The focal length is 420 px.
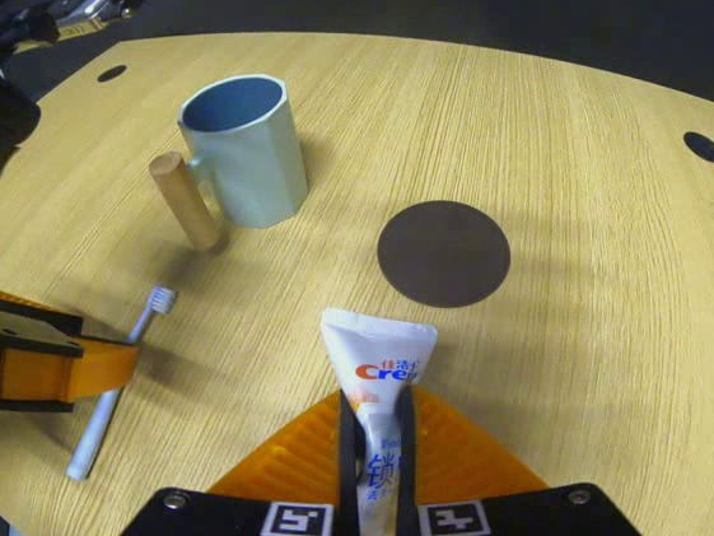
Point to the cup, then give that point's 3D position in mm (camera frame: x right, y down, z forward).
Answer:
[247,147], at (-61, -73, 207)

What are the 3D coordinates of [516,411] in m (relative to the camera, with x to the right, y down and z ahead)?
(0.081, 0.087, 0.189)

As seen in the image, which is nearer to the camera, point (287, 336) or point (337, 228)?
point (287, 336)

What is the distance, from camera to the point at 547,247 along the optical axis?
240 millimetres

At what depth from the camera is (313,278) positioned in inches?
9.47

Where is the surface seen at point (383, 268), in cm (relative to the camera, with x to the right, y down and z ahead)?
(1.6, 0.0, 23.9)

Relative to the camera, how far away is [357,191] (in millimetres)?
275

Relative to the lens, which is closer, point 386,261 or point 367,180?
point 386,261

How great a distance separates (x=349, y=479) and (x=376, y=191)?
0.719 ft

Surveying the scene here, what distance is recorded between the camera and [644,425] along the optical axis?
0.561 feet

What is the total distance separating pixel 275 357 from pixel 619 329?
20.0 centimetres

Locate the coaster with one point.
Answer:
[444,251]

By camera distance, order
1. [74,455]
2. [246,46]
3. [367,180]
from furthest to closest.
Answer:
[246,46] → [367,180] → [74,455]

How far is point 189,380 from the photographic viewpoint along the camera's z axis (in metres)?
0.21

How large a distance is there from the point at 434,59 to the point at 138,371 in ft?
1.37

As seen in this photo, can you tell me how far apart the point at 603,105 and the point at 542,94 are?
0.07 meters

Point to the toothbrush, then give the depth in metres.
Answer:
(94, 438), 0.185 metres

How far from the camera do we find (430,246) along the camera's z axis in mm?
245

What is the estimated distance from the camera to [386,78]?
35.4 cm

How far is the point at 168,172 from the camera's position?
0.18 metres

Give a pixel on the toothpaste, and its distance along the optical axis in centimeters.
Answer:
(381, 377), 13.8 centimeters
